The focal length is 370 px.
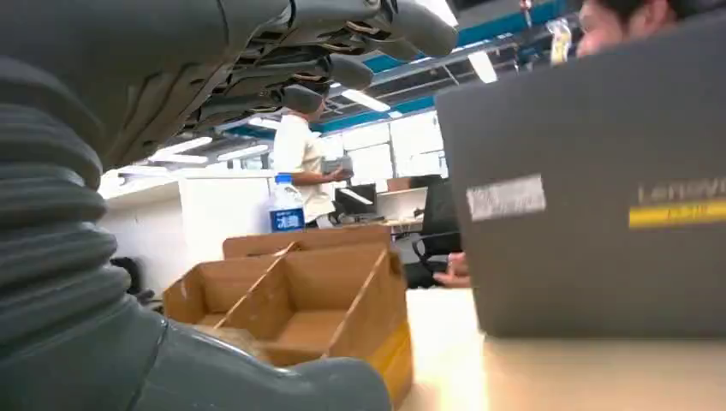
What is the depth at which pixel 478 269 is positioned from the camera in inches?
13.86

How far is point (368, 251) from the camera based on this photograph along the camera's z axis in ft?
1.092

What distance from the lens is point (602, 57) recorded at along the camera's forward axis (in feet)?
0.950

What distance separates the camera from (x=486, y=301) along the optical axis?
0.359m
